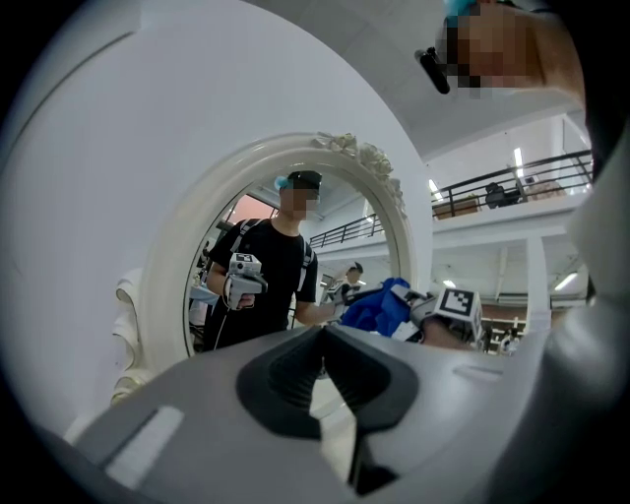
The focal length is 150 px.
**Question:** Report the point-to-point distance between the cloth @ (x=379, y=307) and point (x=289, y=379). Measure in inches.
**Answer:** 11.7 in

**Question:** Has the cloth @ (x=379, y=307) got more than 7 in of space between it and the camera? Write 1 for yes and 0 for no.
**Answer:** 1

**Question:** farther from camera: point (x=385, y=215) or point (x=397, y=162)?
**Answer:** point (x=397, y=162)

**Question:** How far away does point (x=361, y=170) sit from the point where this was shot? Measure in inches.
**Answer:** 12.0 in

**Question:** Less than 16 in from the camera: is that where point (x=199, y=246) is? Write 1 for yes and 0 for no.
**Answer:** 1

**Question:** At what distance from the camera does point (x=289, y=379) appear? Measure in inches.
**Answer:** 2.6 in

